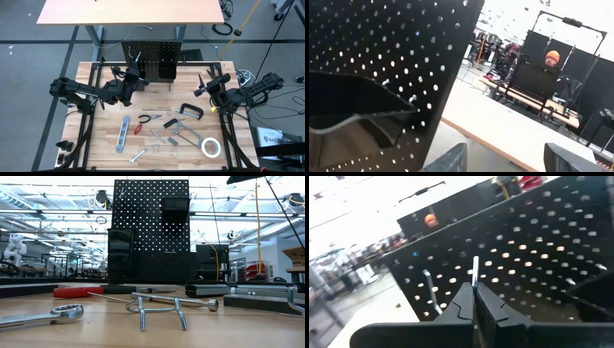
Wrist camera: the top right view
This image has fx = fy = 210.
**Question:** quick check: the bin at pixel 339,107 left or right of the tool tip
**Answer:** left

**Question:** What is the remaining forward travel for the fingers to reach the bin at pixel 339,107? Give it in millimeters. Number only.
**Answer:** 139

